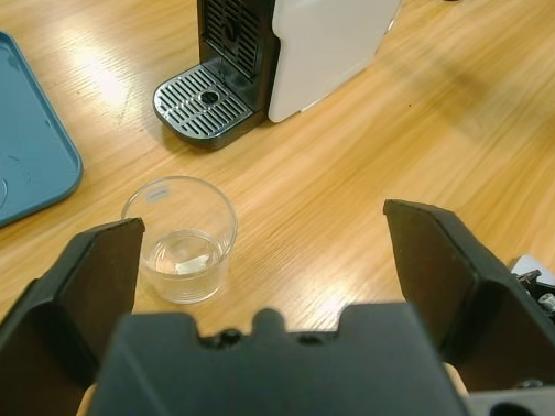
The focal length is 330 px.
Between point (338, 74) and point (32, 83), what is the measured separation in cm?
32.1

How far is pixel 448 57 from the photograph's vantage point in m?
0.489

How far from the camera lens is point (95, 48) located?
0.376 meters

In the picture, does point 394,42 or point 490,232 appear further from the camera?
point 394,42

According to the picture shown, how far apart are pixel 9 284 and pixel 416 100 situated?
468mm

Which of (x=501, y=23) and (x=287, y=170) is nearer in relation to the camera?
(x=287, y=170)

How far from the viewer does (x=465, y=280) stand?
0.257ft

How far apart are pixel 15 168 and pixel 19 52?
14.4 centimetres

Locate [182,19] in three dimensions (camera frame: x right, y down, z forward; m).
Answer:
(-0.119, -0.233, 0.427)

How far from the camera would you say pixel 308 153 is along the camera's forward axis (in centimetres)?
35.9

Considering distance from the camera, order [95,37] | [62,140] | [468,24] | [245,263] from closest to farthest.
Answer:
[245,263] → [62,140] → [95,37] → [468,24]

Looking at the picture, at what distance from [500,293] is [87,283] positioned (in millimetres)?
98

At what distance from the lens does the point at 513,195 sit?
1.260ft

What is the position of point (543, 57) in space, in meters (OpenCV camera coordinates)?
(0.406, -0.228, 0.539)

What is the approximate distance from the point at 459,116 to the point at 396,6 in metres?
0.152

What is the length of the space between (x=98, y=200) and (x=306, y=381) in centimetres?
29.4

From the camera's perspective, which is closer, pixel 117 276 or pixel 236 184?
pixel 117 276

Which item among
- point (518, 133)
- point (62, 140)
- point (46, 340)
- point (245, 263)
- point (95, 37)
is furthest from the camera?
point (518, 133)

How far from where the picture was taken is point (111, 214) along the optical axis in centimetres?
28.3

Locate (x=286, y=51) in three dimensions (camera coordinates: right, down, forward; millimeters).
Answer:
(7, -130, 289)

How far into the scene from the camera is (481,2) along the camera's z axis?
584mm

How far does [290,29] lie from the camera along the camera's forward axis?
271mm

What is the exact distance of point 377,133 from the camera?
0.392 metres
